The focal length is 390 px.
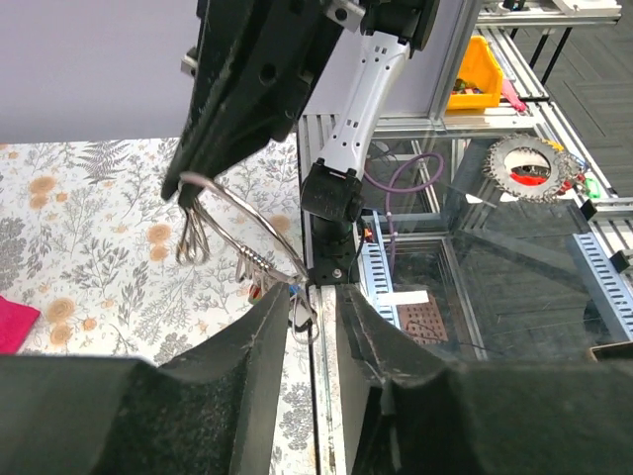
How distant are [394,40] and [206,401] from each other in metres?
0.548

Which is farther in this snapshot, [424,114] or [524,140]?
[424,114]

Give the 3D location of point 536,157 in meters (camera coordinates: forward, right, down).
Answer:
(0.742, 0.424, -0.165)

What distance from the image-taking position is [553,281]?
2.028ft

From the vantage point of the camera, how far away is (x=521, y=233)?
2.199 ft

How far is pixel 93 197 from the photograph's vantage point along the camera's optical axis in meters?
0.692

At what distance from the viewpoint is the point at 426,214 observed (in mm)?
688

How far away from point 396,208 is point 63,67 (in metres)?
0.663

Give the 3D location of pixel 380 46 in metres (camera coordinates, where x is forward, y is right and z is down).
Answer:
(0.503, 0.081, -0.259)

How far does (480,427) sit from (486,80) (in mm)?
987

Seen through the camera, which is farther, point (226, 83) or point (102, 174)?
point (102, 174)

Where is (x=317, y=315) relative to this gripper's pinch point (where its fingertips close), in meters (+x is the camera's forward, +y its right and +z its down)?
(0.423, 0.002, 0.089)

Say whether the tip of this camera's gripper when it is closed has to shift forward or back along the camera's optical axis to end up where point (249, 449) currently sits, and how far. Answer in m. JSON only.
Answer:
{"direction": "back", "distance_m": 0.078}

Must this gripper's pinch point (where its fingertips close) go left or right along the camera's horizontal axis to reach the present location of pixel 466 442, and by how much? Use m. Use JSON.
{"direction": "right", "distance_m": 0.017}

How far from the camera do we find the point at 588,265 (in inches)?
24.95

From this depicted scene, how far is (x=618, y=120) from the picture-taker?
208.2cm

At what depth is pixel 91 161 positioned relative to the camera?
29.25 inches

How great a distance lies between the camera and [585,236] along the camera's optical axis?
0.667m

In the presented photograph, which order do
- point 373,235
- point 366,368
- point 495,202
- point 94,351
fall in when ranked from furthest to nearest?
point 495,202 → point 373,235 → point 94,351 → point 366,368

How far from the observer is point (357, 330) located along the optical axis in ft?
0.313

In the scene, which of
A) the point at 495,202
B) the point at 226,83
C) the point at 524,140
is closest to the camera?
the point at 226,83

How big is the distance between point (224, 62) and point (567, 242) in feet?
2.227

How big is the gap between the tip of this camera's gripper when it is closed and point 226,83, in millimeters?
112

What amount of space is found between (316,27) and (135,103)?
2.303ft

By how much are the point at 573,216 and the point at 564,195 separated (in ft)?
0.158

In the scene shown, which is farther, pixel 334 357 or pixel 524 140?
pixel 524 140

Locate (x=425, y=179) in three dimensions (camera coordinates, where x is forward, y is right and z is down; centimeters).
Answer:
(73.7, 20.5, -12.1)
